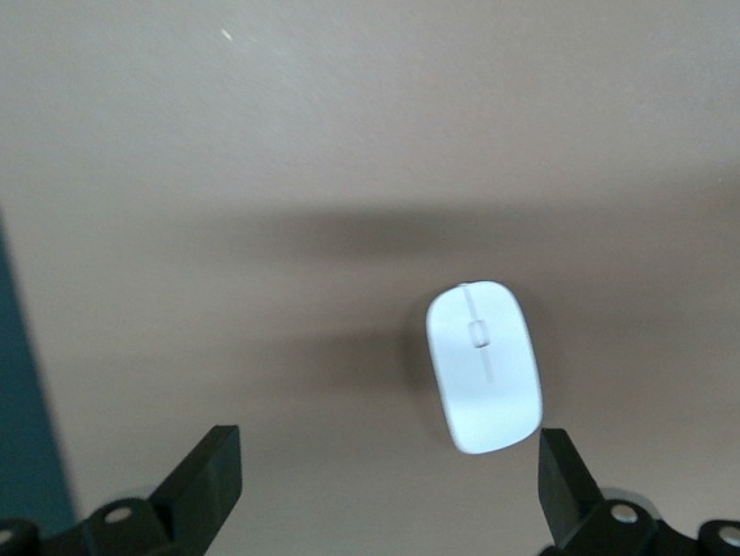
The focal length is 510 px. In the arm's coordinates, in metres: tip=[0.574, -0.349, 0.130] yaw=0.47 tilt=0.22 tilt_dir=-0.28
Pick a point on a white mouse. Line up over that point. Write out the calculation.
White mouse: at (477, 332)
Where the gripper would land: (366, 298)
Error right in the image ≈ 0.063 m
Error up in the image ≈ -0.020 m
Image right, in the arm's axes = (cos(yaw), sin(yaw)) = (cos(0.47), sin(0.47)) = (0.892, 0.453)
Image up, in the arm's axes = (-sin(yaw), cos(yaw)) = (-0.453, 0.892)
Move = error right · image right + error up · image up = 0.063 · (0.892, 0.453) + (-0.020) · (-0.453, 0.892) = (0.065, 0.011) m
Target = tip + move = (0.574, -0.349) + (0.065, 0.011) = (0.639, -0.338) m
Distance to move = √(0.065² + 0.011²) = 0.066 m
Lined up before the move (within 0.02 m)? 0.066 ≥ 0.02, so no
